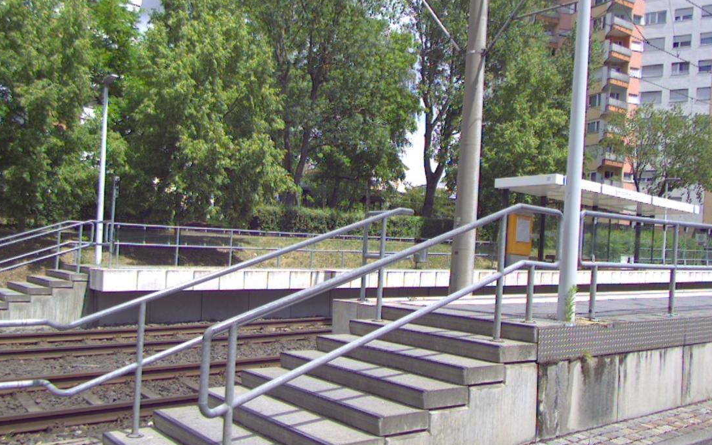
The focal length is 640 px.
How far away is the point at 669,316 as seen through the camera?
6481 mm

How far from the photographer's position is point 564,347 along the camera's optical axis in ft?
17.5

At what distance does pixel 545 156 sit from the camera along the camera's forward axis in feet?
119

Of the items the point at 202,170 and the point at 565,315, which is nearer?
the point at 565,315

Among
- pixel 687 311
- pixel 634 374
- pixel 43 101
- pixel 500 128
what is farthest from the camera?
pixel 500 128

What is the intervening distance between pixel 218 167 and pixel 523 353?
17987 mm

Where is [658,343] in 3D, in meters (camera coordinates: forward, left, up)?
(6.45, -2.84, -1.12)

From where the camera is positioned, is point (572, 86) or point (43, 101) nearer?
point (572, 86)

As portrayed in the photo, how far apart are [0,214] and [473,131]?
63.8 feet

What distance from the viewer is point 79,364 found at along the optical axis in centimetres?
787

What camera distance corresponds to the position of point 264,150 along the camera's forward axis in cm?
2149

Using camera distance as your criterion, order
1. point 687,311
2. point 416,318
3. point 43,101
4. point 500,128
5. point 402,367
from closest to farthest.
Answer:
point 402,367 < point 416,318 < point 687,311 < point 43,101 < point 500,128

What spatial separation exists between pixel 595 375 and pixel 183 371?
4800 millimetres

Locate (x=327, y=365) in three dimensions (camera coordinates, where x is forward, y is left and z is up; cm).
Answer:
(489, 23, -106)

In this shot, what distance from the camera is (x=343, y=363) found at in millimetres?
4749

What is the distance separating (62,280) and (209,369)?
5161 mm

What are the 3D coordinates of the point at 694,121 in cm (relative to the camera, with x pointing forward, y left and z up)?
(6260, -3007, 858)

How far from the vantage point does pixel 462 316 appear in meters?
5.50

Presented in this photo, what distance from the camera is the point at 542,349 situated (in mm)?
5147

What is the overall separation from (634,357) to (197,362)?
16.4 ft

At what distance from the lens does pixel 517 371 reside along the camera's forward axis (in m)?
4.92

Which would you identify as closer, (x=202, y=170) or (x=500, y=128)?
(x=202, y=170)

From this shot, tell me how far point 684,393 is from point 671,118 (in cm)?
5928
